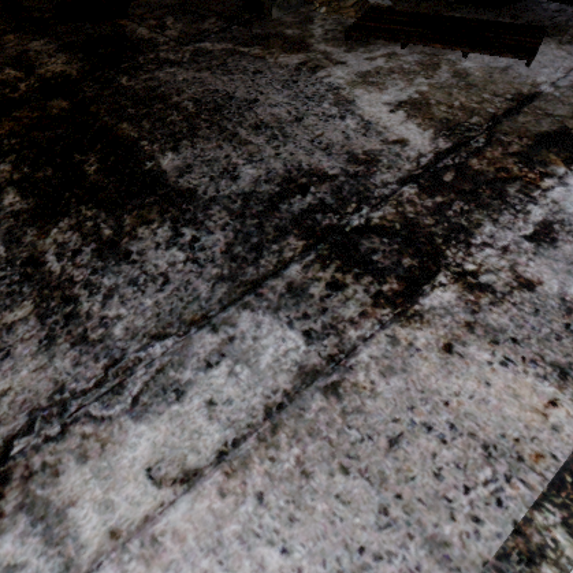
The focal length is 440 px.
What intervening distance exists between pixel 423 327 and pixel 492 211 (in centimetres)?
120

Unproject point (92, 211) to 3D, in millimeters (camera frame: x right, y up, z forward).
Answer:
(-1502, 570, 3380)

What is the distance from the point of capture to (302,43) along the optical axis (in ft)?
17.2

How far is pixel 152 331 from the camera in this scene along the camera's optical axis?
2.59m

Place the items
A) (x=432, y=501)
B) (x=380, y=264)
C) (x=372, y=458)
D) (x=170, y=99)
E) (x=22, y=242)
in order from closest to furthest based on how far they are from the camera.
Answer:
(x=432, y=501) < (x=372, y=458) < (x=380, y=264) < (x=22, y=242) < (x=170, y=99)

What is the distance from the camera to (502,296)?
2.66 meters

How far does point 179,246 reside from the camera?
3071mm

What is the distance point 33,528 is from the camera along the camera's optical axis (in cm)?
189

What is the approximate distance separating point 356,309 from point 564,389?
3.75 feet

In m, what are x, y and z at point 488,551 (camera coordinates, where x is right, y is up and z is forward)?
(0.84, -1.10, 1.77)

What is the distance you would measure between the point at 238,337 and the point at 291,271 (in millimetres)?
601

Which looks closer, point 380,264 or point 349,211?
point 380,264

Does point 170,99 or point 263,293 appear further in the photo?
point 170,99

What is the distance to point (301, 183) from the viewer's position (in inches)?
137

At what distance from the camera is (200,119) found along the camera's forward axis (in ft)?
13.8

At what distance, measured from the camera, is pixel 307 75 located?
4688mm

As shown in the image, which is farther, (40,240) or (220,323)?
(40,240)

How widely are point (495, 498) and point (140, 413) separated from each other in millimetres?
1751

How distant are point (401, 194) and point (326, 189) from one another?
1.84ft

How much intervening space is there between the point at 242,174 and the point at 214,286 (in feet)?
3.96

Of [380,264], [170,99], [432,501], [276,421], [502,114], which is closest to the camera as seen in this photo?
[432,501]

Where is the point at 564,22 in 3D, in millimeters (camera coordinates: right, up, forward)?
(3120, 2955, 5226)

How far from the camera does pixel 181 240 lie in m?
3.12
